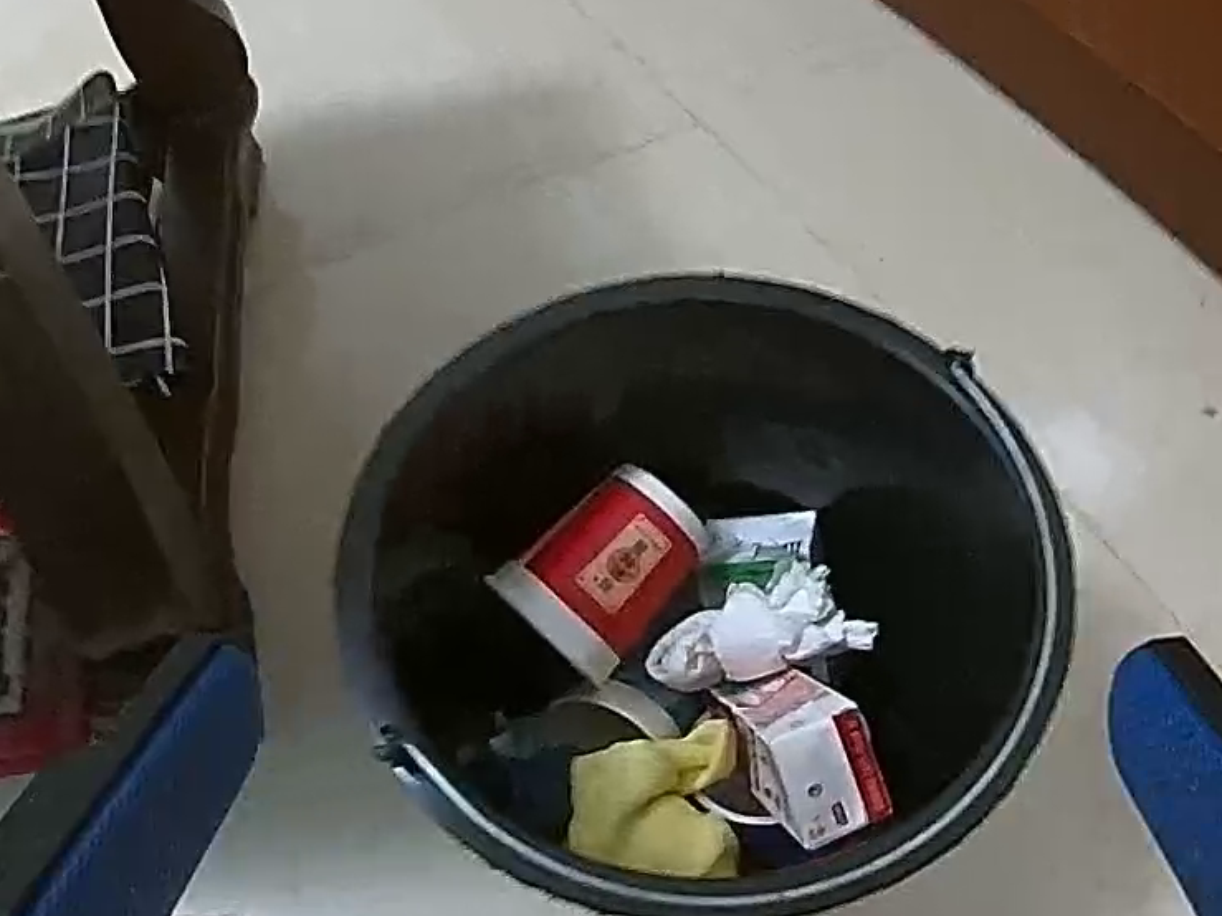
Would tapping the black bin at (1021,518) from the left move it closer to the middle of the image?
no
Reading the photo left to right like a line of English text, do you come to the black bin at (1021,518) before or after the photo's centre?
after
